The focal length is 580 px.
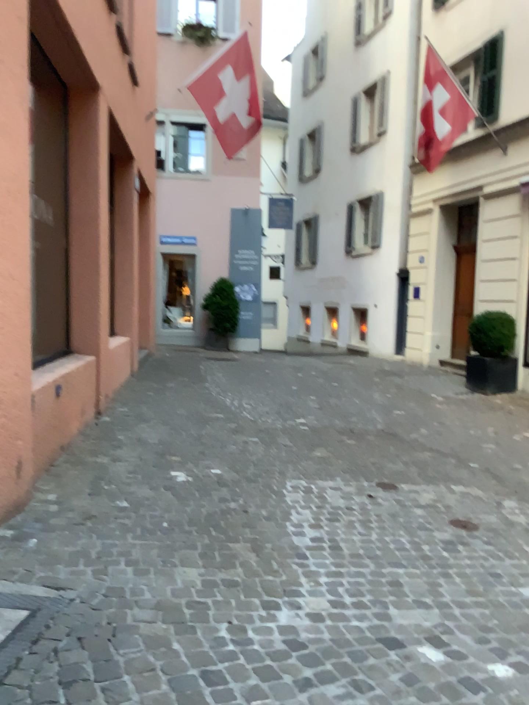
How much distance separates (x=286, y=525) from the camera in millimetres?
3570

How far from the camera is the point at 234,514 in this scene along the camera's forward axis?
366 cm

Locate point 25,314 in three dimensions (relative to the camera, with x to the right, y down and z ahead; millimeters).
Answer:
(-1326, -171, 3240)

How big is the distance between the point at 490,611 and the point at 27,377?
2.70m

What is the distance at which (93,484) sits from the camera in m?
3.94

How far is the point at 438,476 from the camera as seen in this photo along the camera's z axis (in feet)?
16.3

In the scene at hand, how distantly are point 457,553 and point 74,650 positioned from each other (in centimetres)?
226

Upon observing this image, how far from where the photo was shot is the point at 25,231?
3.22 metres

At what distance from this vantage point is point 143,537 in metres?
3.17

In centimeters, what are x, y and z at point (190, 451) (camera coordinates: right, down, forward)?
(-63, 92, 499)

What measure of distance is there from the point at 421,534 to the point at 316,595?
120 cm

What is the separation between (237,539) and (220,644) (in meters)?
1.06

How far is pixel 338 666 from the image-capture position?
2.17 metres

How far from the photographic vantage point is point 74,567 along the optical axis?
2734 mm

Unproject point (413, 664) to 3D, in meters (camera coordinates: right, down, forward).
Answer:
(0.58, 1.23, 2.25)

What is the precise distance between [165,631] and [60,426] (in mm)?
2539

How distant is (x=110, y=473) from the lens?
4207 mm
